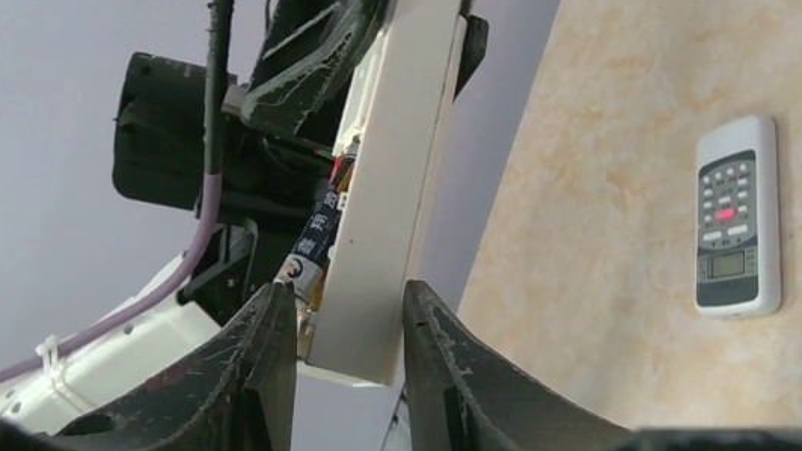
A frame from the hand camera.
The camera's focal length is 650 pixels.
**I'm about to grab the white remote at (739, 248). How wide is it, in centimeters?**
5.0 centimeters

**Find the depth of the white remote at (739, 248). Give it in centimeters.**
40.7 centimeters

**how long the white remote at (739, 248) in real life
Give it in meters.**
0.133 meters

